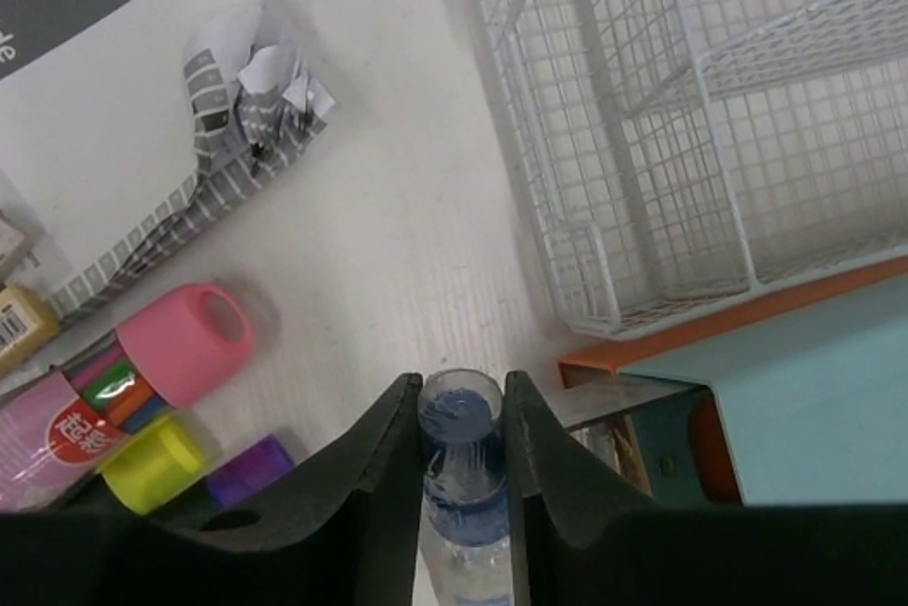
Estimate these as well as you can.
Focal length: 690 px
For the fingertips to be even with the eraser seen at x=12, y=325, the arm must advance 7.5 cm.
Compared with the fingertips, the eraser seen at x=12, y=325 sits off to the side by 17.3 cm to the left.
